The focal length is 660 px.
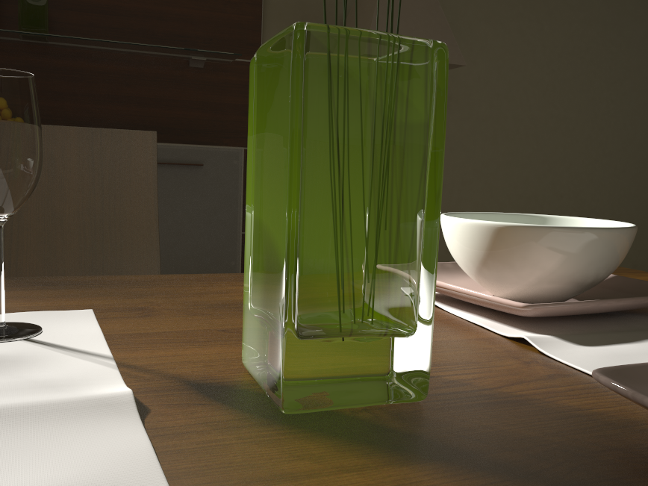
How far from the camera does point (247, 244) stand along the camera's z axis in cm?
51

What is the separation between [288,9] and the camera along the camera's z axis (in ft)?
10.5

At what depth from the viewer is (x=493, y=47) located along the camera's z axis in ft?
11.9

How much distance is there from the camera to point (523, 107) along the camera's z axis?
3.74 meters

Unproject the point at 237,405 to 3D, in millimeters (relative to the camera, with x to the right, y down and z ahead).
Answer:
(-59, 111, 450)

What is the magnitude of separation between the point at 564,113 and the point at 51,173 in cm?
326

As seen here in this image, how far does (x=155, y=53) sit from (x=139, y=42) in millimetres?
122

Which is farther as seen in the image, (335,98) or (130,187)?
(130,187)

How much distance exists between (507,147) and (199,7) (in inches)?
71.9

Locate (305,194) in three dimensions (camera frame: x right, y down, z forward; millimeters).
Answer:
(-12, -31, 418)

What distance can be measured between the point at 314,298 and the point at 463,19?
135 inches

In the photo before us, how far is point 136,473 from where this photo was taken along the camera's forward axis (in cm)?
34

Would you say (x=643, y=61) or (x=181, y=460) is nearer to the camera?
(x=181, y=460)

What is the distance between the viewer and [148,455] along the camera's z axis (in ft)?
1.18

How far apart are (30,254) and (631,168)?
377cm

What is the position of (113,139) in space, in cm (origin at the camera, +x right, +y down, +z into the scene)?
(-42, -21, 132)

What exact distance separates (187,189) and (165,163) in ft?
0.47

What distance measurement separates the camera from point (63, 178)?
1282mm

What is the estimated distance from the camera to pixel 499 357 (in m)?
0.60

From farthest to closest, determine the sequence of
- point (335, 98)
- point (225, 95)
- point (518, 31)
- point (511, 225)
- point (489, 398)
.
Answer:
point (518, 31) → point (225, 95) → point (511, 225) → point (489, 398) → point (335, 98)

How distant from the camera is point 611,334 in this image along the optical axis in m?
0.67

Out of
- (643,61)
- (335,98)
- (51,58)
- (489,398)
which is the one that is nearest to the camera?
(335,98)

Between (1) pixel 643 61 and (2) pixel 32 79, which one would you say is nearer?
(2) pixel 32 79
